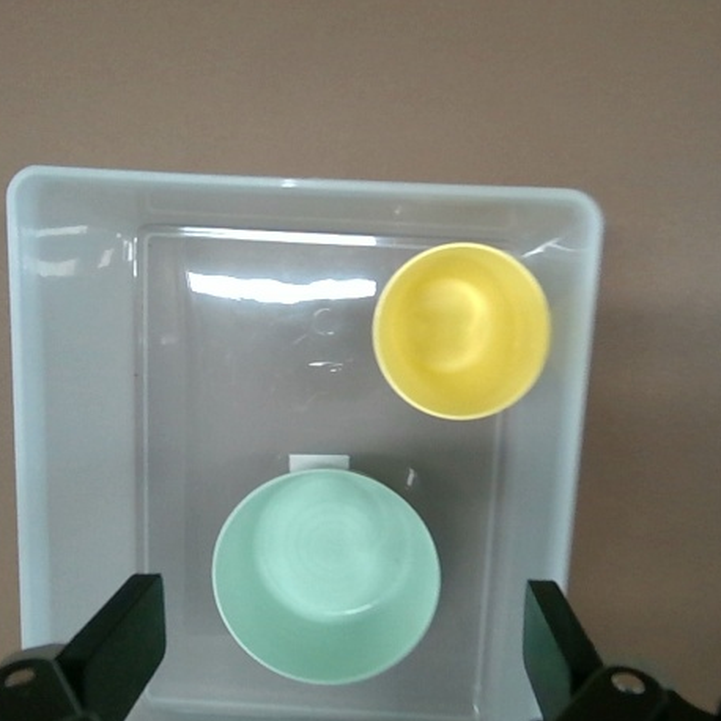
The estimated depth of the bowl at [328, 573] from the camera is 37cm.
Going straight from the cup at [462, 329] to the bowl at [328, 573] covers 17cm.
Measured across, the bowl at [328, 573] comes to 12cm.
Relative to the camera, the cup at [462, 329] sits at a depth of 35cm.
